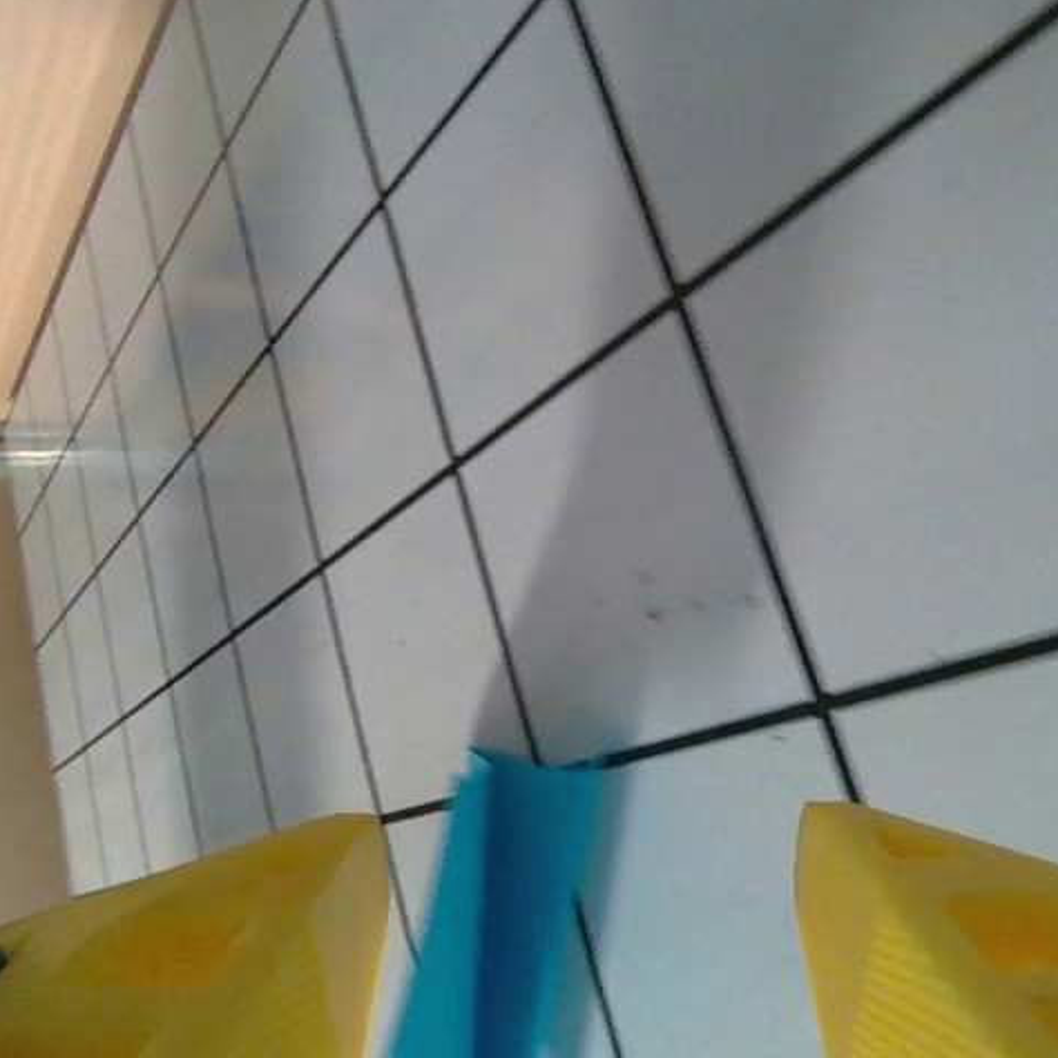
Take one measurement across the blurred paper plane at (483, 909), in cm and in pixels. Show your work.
Physical span ≈ 4.4 cm
Edge pixels: (434, 897), (575, 932)
Span in the image = √((575 − 434)² + (932 − 897)²) = 145 px
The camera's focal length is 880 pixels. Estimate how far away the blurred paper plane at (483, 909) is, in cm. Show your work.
Distance from the camera = focal length × physical span ÷ span in the image = 880 × 4.4 ÷ 145 = 26.7 cm
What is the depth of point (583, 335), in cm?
23.5
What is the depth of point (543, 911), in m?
0.252
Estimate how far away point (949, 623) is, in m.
0.168
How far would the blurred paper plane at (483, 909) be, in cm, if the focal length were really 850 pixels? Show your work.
Distance from the camera = focal length × physical span ÷ span in the image = 850 × 4.4 ÷ 145 = 25.8 cm
